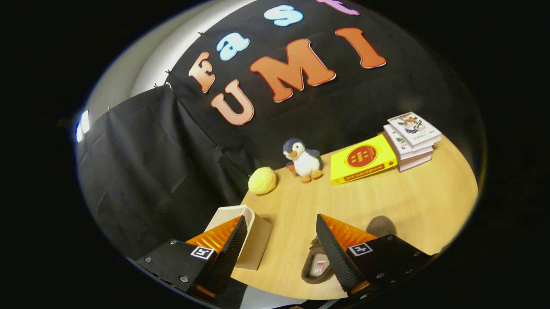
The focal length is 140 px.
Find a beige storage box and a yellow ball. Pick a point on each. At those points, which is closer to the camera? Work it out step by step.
Beige storage box: pixel (251, 240), depth ≈ 38.0 cm
Yellow ball: pixel (262, 180), depth ≈ 70.3 cm
Compare the depths: 38.0 < 70.3
Closer: beige storage box
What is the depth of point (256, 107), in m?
0.799
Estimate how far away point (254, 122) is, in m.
0.886
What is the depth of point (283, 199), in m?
0.624
